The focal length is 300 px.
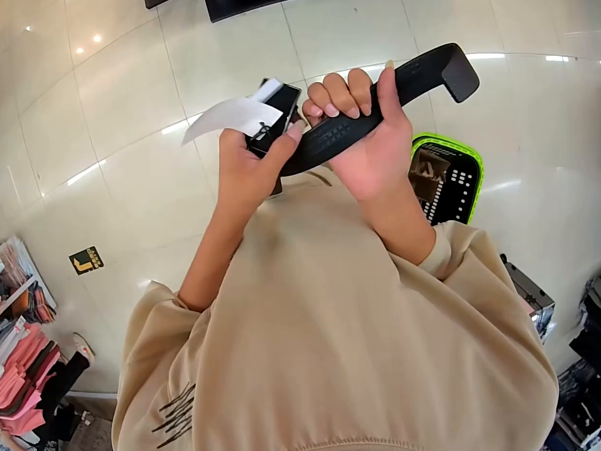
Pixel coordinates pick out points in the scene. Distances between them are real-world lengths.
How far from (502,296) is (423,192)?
122.5cm

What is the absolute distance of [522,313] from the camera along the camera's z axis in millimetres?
243

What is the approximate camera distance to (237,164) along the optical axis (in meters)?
0.278

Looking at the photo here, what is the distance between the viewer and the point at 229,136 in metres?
0.277

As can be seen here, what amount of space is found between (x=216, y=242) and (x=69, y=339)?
2616 mm

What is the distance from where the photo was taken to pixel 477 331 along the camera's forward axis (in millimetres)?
227

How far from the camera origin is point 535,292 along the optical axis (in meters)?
1.275

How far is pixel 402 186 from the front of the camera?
287 mm

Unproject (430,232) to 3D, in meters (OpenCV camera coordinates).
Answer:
(0.166, 0.009, 0.354)

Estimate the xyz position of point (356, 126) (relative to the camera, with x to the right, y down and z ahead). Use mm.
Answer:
(52, -93, 265)

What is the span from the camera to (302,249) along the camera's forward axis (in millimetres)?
348

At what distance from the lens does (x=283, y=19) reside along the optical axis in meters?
1.148

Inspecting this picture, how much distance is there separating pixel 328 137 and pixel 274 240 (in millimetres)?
156

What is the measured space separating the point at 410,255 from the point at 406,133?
0.156 meters

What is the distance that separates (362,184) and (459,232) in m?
0.199

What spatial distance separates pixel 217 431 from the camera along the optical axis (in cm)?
17.1

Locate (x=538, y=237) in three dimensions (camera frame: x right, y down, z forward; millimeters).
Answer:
(1930, 82, 1851)
